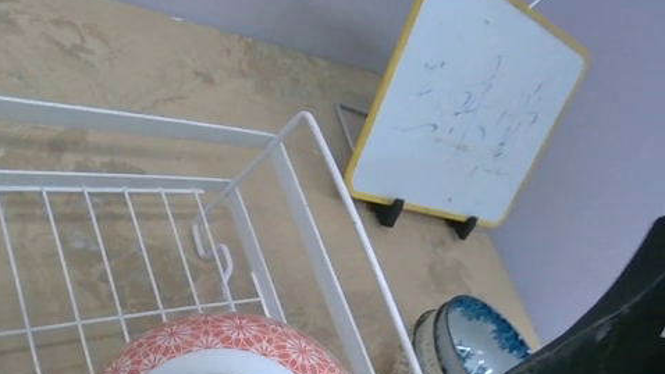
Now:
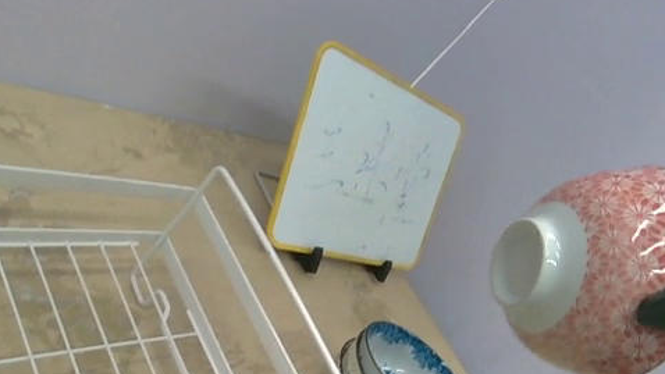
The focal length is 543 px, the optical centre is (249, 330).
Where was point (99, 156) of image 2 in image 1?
[166, 80]
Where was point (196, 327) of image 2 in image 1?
[260, 291]
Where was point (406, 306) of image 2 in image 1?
[486, 268]
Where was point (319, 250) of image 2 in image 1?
[399, 203]
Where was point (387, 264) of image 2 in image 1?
[471, 221]
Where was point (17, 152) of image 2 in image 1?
[76, 72]
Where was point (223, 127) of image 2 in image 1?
[305, 48]
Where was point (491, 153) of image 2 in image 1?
[615, 98]
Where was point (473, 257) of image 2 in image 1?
[571, 220]
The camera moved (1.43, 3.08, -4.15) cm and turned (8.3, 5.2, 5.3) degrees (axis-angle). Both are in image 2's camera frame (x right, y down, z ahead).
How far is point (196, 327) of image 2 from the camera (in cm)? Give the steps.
Match in image 1: (260, 291)
Lens distortion: small
Corrected for the turn = (260, 291) rotated by (-8.3, -5.2, -5.3) degrees = (211, 371)
Disparity in y = 371 − 327 = 44 px
Pixels from centre = 371 − 330 = 41 px
Depth = (focal length × move down − pixels from centre × move ahead) ÷ disparity = (543 × 3.08 − 41 × (-4.15)) ÷ 44 = (1672.44 − (-170.15)) ÷ 44 = 1842.59 ÷ 44 = 41.9 cm
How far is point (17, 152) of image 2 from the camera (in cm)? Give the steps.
Match in image 1: (76, 72)
Lens distortion: small
Corrected for the turn = (76, 72) rotated by (-8.3, -5.2, -5.3) degrees = (12, 174)
Disparity in y = 174 − 152 = 22 px
Pixels from centre = 174 − 330 = -156 px
Depth = (focal length × move down − pixels from centre × move ahead) ÷ disparity = (543 × 3.08 − (-156) × (-4.15)) ÷ 22 = (1672.44 − 647.4) ÷ 22 = 1025.04 ÷ 22 = 46.6 cm
